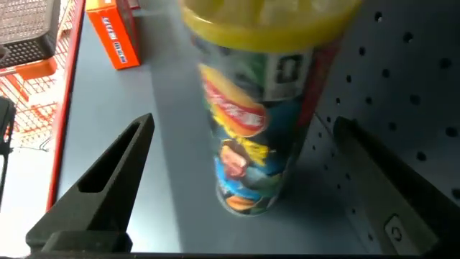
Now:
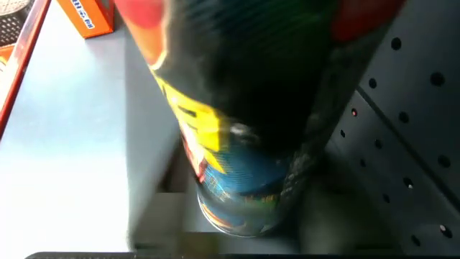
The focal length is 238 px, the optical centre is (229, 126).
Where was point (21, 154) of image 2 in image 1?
[82, 161]
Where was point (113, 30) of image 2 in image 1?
[139, 64]
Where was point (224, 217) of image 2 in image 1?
[247, 195]
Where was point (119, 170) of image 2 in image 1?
[159, 173]
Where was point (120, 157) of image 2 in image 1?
[158, 164]
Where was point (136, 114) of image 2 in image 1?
[167, 132]
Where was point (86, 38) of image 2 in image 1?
[118, 70]
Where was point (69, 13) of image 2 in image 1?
[108, 52]
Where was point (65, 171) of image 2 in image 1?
hidden
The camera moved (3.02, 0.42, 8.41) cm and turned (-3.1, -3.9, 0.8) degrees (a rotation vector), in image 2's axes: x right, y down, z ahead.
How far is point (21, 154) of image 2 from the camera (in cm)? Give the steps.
Match in image 1: (82, 161)
Lens distortion: small
Corrected for the turn = (82, 161) rotated by (3.1, 3.9, -0.8) degrees = (105, 149)
Shift in x = 105 - 21 = 84 px
Pixels from centre = 105 - 229 = -124 px
Depth = (focal length × move right - pixels from centre × move ahead) / shift = (238 × 3.02 - (-124) × 8.41) / 84 = (718.76 - (-1042.84)) / 84 = 1761.6 / 84 = 21.0 cm
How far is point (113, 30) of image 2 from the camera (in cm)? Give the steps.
Match in image 1: (139, 64)
Lens distortion: small
Corrected for the turn = (139, 64) rotated by (3.1, 3.9, -0.8) degrees = (155, 53)
Shift in x = 155 - 113 = 42 px
Pixels from centre = 155 - 229 = -74 px
Depth = (focal length × move right - pixels from centre × move ahead) / shift = (238 × 3.02 - (-74) × 8.41) / 42 = (718.76 - (-622.34)) / 42 = 1341.1 / 42 = 31.9 cm
